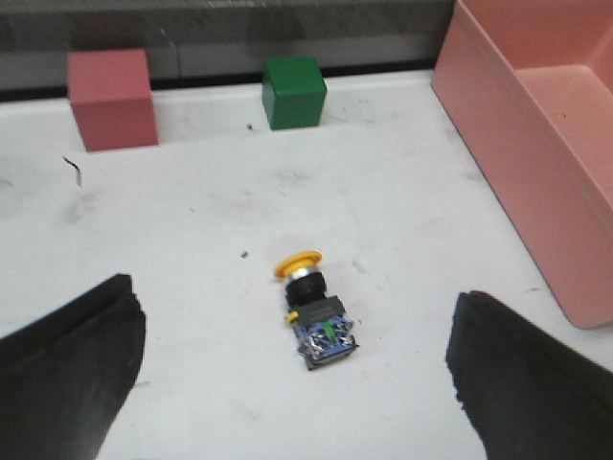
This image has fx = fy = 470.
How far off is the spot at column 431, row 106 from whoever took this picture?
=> 497 millimetres.
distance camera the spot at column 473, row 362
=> 93 millimetres.
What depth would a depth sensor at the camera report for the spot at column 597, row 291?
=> 342 millimetres.
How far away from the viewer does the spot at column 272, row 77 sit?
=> 418 millimetres.
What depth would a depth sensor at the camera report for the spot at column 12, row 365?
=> 63 millimetres.
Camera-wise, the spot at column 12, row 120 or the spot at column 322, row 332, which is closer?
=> The spot at column 322, row 332.
